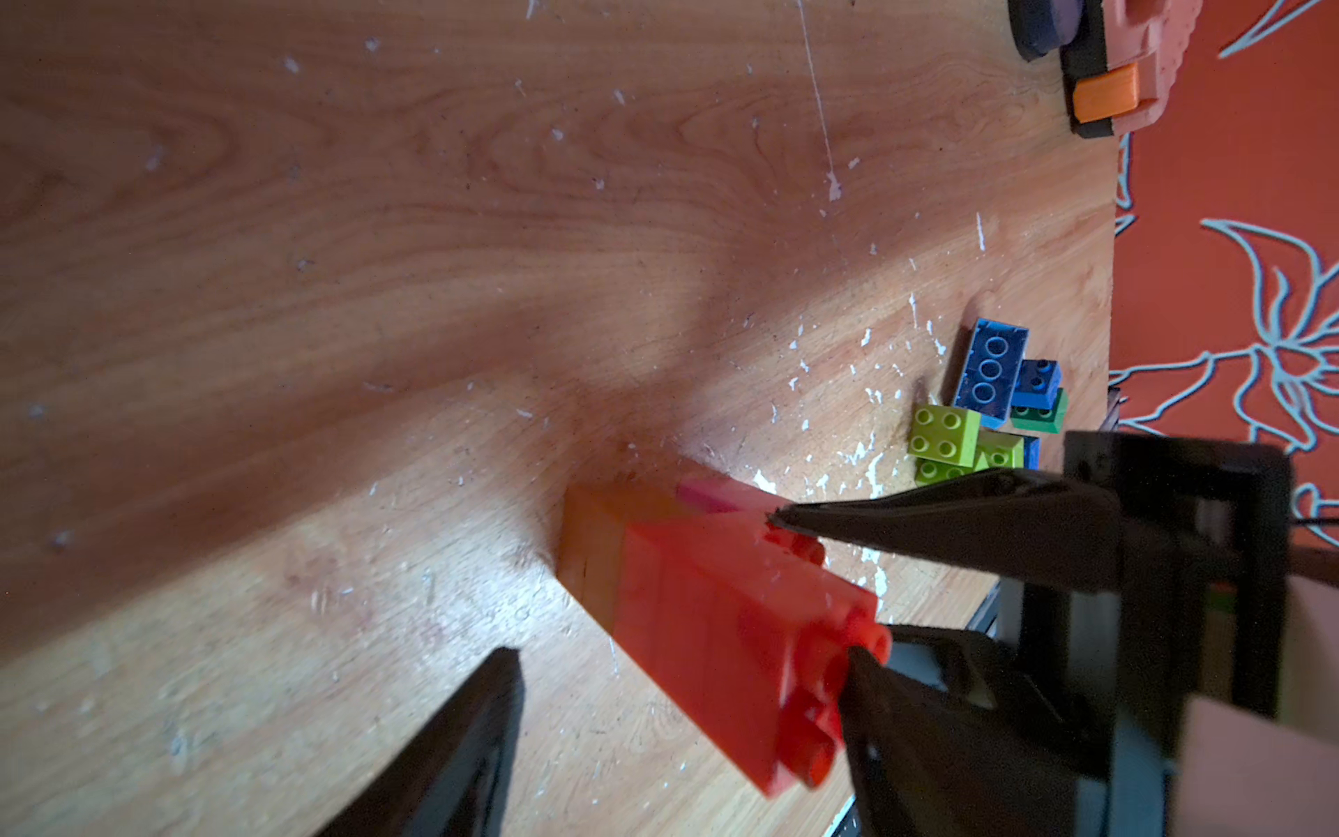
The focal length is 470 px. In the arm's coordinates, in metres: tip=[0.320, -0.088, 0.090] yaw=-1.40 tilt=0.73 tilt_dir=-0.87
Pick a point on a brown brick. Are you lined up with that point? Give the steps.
Brown brick: at (598, 552)
Where the gripper would land if lowered straight down: (538, 547)
Offset right in the image ≈ 0.010 m
Offset up in the image ≈ 0.003 m
Image right, in the arm's axes = (cos(yaw), sin(yaw)) = (cos(-1.40), sin(-1.40)) = (0.170, -0.985)
Image up, in the arm's axes = (-sin(yaw), cos(yaw)) = (0.985, 0.170)
Move = offset right × image right + offset up × image up = 0.010 × (0.170, -0.985) + 0.003 × (0.985, 0.170) = (0.005, -0.009) m
Goal = tip + move = (0.320, -0.088) + (0.005, -0.009) = (0.325, -0.097) m
Length of the move = √(0.005² + (-0.009)²) = 0.010 m
Lined up (within 0.02 m)? 0.010 < 0.02, so yes
